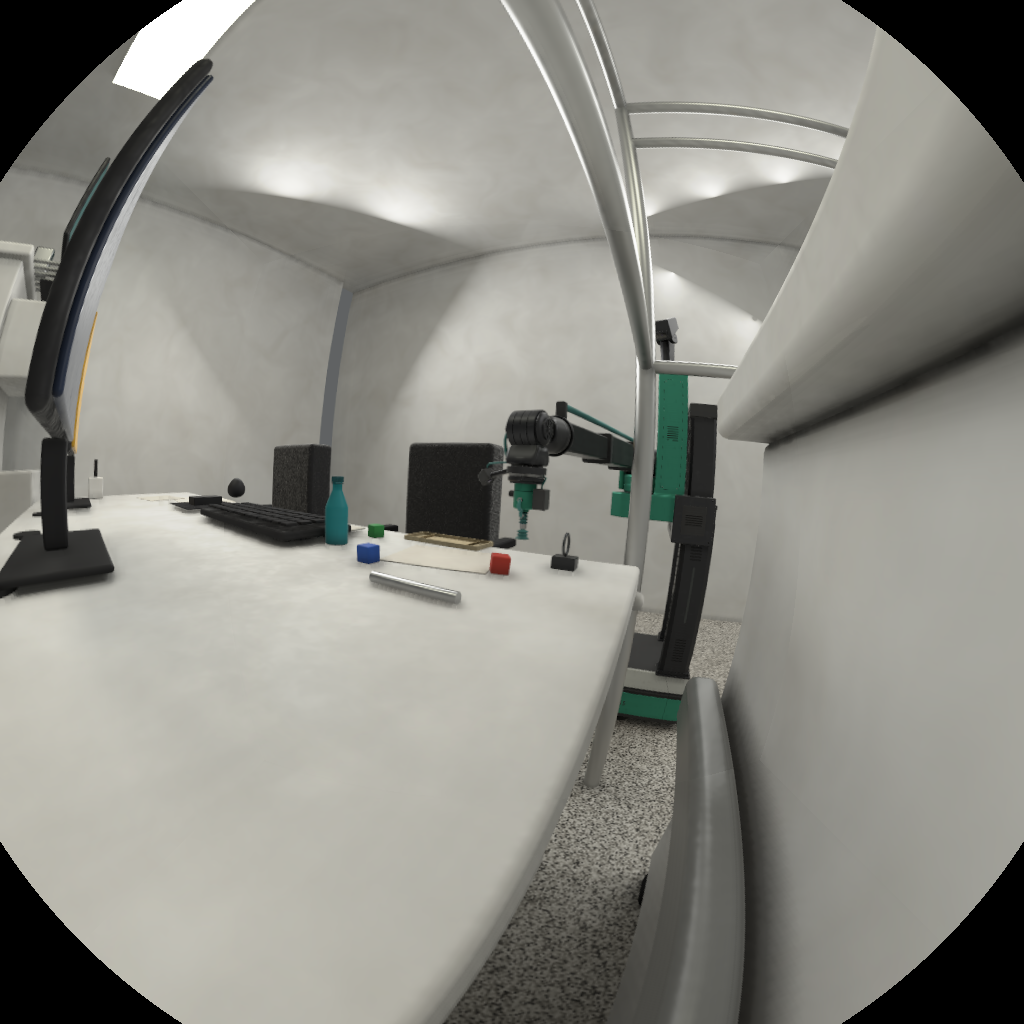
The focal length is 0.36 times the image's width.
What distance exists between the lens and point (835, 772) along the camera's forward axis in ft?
0.46

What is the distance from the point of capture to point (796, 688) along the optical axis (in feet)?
0.84

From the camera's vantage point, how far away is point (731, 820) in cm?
22.1

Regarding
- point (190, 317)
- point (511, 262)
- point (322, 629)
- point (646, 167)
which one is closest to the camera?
point (322, 629)

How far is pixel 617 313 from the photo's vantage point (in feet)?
8.58

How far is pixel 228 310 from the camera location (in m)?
2.27

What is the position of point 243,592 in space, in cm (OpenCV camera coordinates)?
(-37.8, 11.3, 41.2)

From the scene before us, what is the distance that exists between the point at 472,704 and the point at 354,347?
4.44 metres

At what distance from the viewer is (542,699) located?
0.889 ft

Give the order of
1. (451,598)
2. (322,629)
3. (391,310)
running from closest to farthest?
(322,629) → (451,598) → (391,310)

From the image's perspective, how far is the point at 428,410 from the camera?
132.01 inches

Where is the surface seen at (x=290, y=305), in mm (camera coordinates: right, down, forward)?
(-2286, -2131, 2887)

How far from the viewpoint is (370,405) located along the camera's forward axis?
143.63 inches

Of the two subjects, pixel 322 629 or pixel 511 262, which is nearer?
pixel 322 629

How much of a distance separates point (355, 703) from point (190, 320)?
11.765ft

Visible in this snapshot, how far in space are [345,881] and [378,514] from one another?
12.520ft

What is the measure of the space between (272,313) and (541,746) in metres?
4.07

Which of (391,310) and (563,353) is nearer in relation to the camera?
(563,353)

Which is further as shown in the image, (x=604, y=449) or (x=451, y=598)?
(x=604, y=449)

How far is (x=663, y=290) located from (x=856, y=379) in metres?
3.02

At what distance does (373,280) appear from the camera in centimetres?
347.9

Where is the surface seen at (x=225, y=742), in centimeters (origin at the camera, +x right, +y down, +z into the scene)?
(-18.6, 14.9, 15.2)

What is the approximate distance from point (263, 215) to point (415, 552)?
138.47 inches
